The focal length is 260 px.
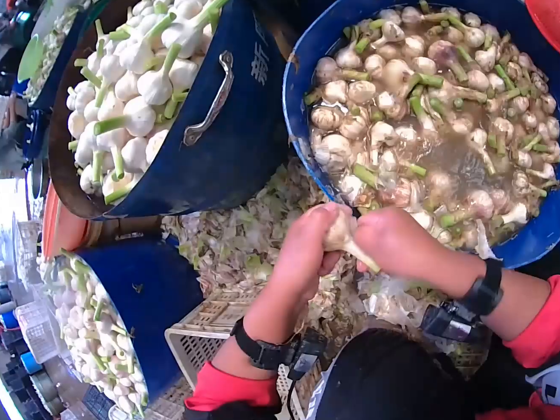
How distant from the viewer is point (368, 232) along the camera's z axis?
25.8 cm

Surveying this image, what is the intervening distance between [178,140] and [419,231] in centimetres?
30.6

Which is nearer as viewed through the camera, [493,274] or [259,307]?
[493,274]

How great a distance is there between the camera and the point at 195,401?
9.24 inches

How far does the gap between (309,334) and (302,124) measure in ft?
1.128

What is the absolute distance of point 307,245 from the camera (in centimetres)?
25.1

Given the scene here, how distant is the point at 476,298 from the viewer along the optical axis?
0.612 ft

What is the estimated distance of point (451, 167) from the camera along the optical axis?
399 millimetres

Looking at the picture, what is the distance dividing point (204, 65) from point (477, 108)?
1.602 ft

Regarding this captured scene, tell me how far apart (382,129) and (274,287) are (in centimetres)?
32.0

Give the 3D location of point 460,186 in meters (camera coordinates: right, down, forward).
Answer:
(0.329, -0.046, 0.396)

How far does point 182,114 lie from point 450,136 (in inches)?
17.63

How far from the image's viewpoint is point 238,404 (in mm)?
219

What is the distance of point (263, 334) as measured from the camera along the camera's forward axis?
255mm

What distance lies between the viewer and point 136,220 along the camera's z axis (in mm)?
946

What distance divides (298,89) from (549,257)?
603 millimetres

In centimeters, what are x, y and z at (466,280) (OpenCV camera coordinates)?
(17.2, 6.7, 19.1)

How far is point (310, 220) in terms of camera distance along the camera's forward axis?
0.831 feet

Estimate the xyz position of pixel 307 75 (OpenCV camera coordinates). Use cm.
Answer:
(4.2, -25.1, 43.9)

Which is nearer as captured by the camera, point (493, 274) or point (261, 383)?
point (493, 274)
